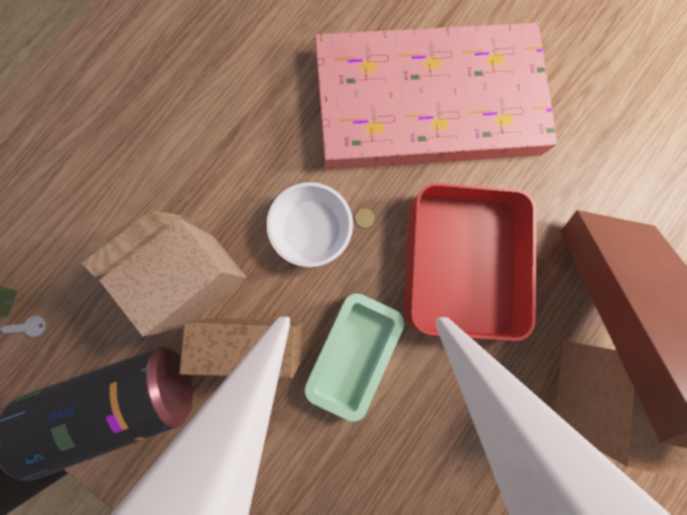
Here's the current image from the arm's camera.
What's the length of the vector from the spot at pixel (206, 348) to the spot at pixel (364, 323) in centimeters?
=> 13.7
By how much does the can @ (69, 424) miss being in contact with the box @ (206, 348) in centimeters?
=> 1.9
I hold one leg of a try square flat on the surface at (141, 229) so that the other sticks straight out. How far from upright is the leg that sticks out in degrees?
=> 13
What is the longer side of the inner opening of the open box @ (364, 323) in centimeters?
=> 8.7
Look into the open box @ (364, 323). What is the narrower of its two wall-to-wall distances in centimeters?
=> 4.1
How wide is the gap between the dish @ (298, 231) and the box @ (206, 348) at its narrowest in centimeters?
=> 5.0
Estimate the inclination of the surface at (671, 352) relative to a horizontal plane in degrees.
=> 38
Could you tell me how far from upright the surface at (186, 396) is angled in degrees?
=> 0
